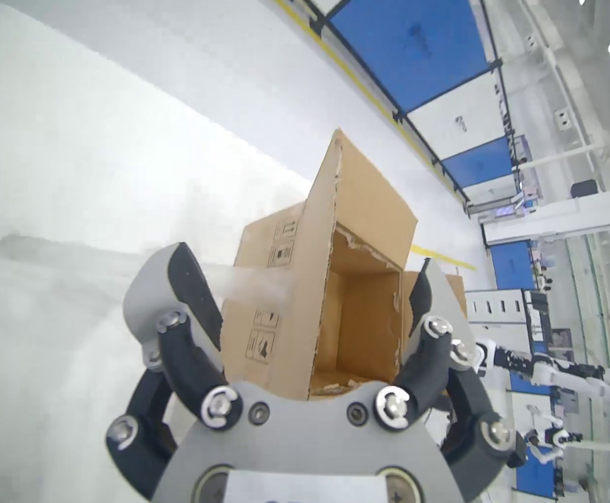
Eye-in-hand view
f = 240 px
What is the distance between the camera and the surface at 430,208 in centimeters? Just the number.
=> 324
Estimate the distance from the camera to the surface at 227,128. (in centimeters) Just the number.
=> 115
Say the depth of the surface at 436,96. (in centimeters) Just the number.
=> 244
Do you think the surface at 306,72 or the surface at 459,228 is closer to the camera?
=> surface at 306,72
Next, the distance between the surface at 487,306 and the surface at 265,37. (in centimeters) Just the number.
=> 320
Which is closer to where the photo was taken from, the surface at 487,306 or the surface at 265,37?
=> surface at 265,37
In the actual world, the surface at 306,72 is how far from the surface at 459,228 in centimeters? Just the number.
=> 400
